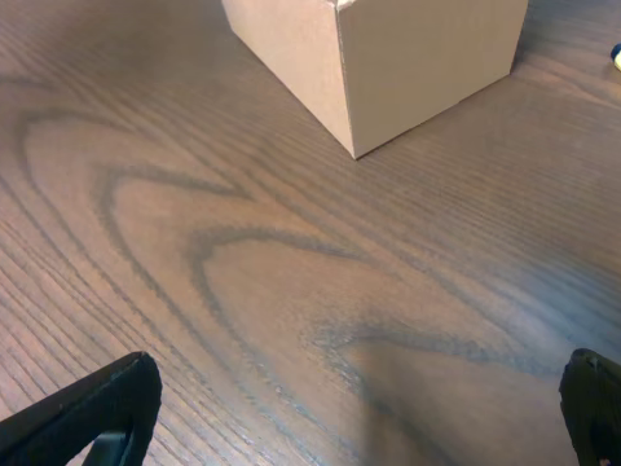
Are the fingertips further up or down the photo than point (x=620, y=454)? The fingertips are further up in the photo.
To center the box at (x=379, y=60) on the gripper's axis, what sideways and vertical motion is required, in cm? Shift 1.2 cm right and 6.2 cm up.
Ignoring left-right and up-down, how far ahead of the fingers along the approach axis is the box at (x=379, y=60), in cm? About 16.3 cm along the axis.
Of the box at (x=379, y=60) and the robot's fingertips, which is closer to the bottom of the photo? The robot's fingertips are nearer the bottom of the photo than the box at (x=379, y=60).
